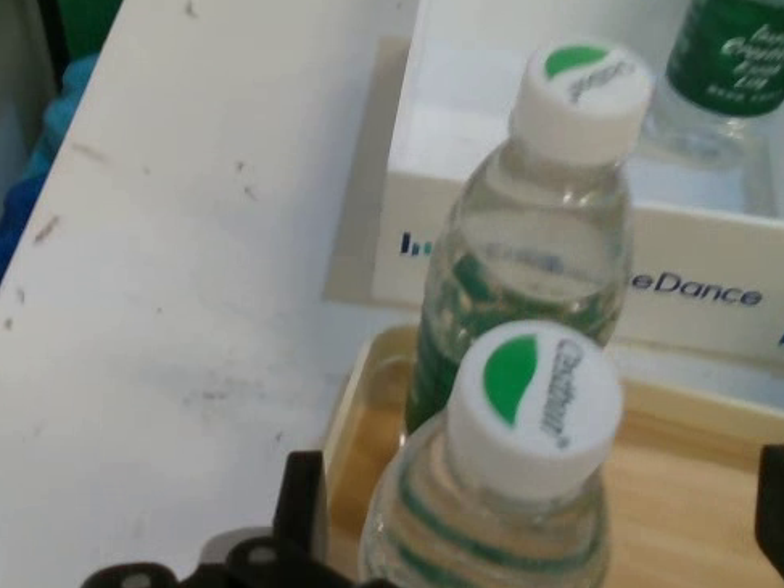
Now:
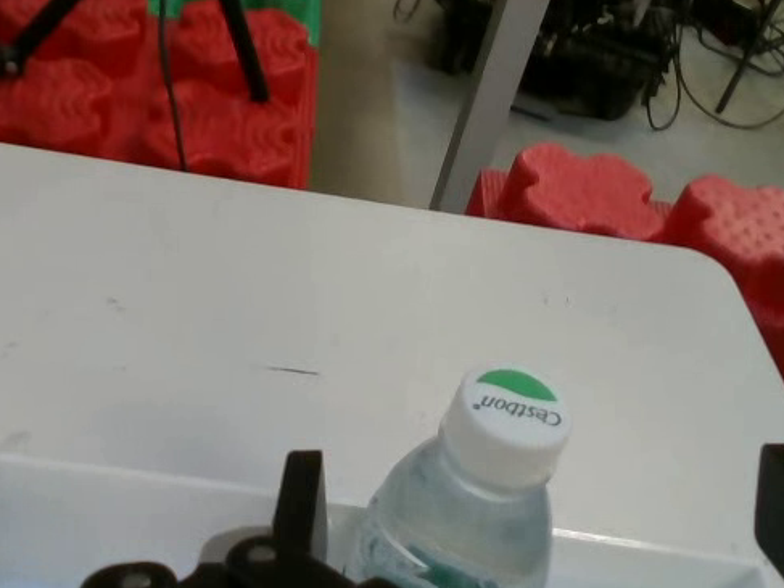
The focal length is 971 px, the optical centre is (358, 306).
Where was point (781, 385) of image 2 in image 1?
out of view
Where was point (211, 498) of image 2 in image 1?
out of view
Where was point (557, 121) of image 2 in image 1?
out of view
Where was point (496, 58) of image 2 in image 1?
out of view
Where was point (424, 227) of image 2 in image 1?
out of view
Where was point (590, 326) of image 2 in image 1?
out of view
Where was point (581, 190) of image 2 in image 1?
out of view
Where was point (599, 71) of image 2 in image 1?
out of view
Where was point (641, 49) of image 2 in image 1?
out of view
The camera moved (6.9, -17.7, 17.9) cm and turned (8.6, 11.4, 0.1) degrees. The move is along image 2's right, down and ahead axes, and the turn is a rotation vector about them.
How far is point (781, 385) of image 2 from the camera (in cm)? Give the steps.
In image 1: out of view, so can't triangulate
Depth ≈ 59.4 cm
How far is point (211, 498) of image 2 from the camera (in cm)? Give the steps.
In image 1: out of view, so can't triangulate
Depth ≈ 36.1 cm
